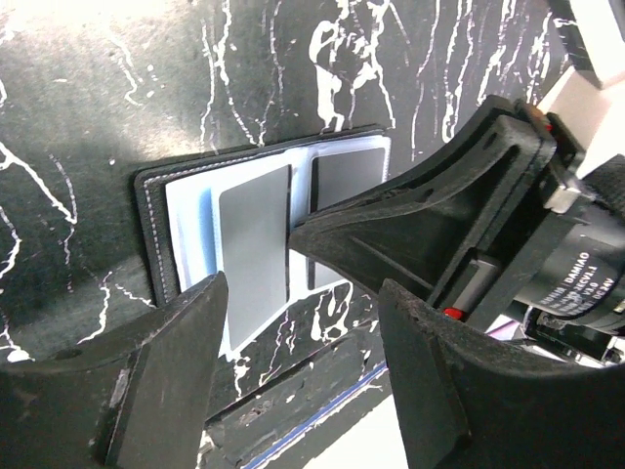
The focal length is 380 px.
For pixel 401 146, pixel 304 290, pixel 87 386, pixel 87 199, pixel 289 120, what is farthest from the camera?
pixel 401 146

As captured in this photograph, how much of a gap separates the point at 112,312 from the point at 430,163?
16.0 centimetres

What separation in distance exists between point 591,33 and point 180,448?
0.595 ft

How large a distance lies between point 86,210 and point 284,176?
0.293ft

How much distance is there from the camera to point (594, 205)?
0.500 feet

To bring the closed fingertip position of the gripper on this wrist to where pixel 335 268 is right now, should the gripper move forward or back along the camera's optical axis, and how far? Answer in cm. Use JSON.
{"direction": "forward", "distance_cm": 5.5}

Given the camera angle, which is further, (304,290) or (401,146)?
(401,146)

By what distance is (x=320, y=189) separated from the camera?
0.21 metres

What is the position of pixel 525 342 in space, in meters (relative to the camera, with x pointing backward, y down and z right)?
(-0.422, 0.117, 0.245)

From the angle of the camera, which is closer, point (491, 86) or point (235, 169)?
point (235, 169)

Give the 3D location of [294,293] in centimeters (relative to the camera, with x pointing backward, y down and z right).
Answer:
(-23.1, 3.4, -0.7)

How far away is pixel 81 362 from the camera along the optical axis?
6.6 centimetres

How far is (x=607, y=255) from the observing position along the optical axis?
5.85 inches

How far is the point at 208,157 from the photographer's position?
17.0cm

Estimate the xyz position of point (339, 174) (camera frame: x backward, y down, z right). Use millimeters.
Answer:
(-218, -36, 19)

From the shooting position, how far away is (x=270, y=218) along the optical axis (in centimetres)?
19.4

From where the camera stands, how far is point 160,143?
0.15 m

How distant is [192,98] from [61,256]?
0.263ft

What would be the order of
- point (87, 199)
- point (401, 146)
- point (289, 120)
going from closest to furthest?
point (87, 199)
point (289, 120)
point (401, 146)

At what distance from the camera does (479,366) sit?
6.6cm

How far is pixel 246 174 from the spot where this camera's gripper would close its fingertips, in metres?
0.06

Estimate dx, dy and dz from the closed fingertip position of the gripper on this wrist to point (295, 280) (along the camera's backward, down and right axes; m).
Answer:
(-0.078, 0.007, -0.004)

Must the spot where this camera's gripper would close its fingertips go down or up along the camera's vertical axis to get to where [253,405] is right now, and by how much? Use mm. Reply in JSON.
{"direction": "down", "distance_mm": 96}

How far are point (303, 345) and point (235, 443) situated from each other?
0.08m

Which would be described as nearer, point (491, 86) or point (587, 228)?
point (587, 228)

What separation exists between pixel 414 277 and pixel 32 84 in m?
0.17

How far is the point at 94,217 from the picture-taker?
5.77 inches
